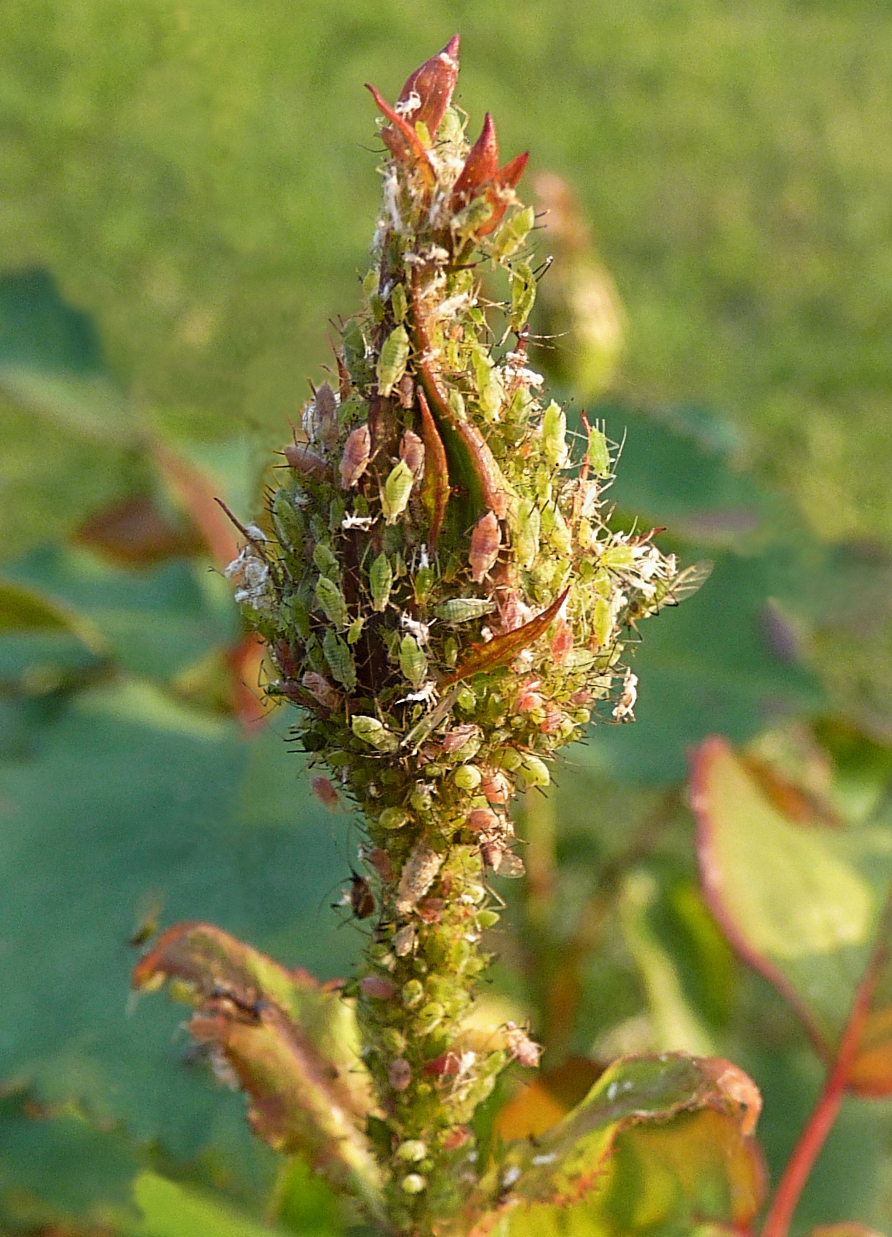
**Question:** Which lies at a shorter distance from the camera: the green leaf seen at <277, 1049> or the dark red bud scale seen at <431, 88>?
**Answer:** the dark red bud scale

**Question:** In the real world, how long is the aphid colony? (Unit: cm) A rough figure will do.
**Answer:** 5 cm

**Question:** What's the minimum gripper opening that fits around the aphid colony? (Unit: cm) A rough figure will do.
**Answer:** 2 cm

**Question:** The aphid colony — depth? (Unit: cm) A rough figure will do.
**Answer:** 8 cm

